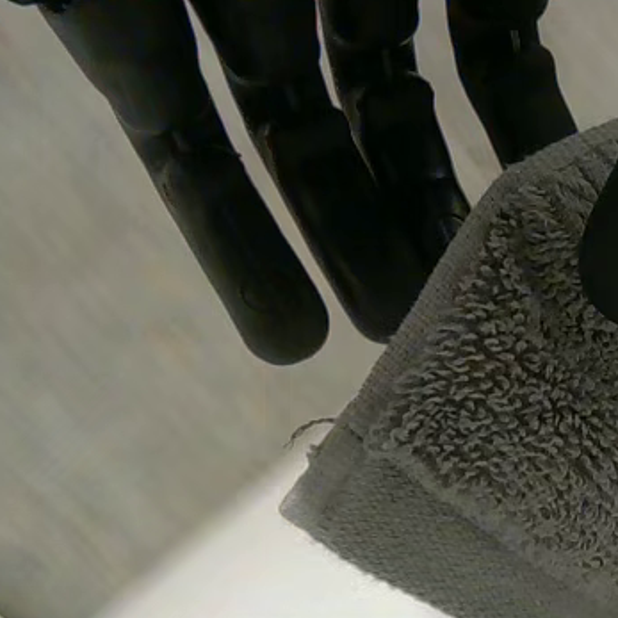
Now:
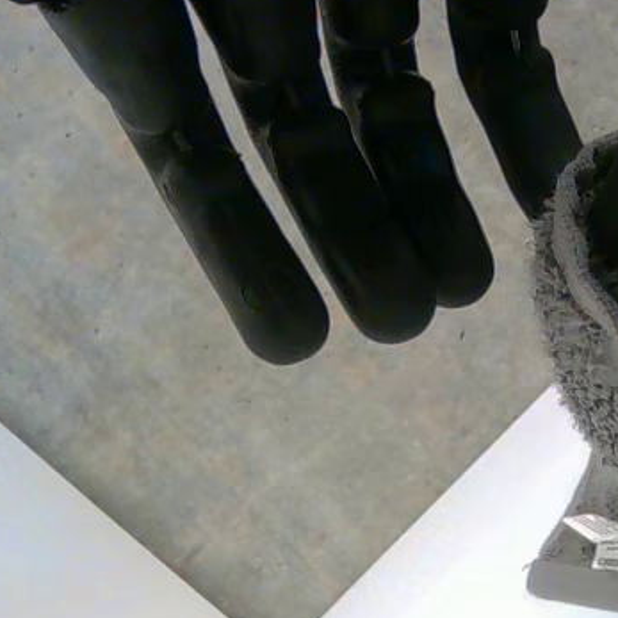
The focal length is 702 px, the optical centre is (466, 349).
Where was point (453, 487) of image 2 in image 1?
[268, 477]
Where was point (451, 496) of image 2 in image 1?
[264, 488]
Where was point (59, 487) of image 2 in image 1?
out of view
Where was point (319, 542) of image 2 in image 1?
[110, 526]
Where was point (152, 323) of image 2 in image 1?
out of view
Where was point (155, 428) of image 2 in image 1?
out of view
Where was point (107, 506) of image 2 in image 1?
out of view
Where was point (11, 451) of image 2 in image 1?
out of view
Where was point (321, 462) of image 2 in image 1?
[119, 440]
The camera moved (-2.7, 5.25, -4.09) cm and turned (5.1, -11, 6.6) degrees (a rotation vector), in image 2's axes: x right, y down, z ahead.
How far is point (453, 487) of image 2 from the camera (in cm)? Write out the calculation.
Match in image 1: (268, 477)
Lens distortion: small
Without the rotation = (268, 477) rotated by (-5.1, 11, -6.6) degrees = (424, 552)
Parallax in y = 552 - 487 = 65 px
Pixels from centre = 552 - 349 = 203 px
Depth = (focal length * move down - pixels from centre * move ahead) / parallax = (702 * 5.25 - 203 * (-4.09)) / 65 = (3685.5 - (-830.27)) / 65 = 4515.77 / 65 = 69.5 cm
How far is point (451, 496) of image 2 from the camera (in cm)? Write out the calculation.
Match in image 1: (264, 488)
Lens distortion: small
Without the rotation = (264, 488) rotated by (-5.1, 11, -6.6) degrees = (421, 563)
Parallax in y = 563 - 496 = 67 px
Pixels from centre = 563 - 349 = 214 px
Depth = (focal length * move down - pixels from centre * move ahead) / parallax = (702 * 5.25 - 214 * (-4.09)) / 67 = (3685.5 - (-875.26)) / 67 = 4560.76 / 67 = 68.1 cm
